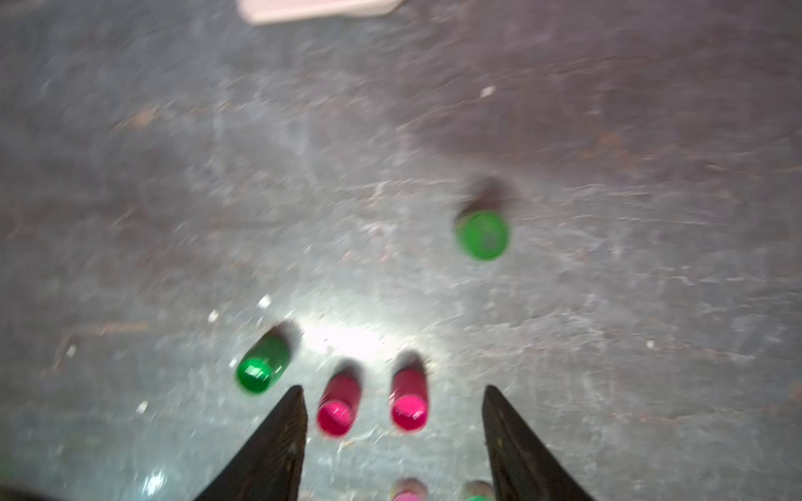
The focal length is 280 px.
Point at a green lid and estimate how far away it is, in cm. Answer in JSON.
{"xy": [483, 234], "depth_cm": 19.2}
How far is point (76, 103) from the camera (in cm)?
22.7
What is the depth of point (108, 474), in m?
0.278
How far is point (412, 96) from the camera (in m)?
0.214
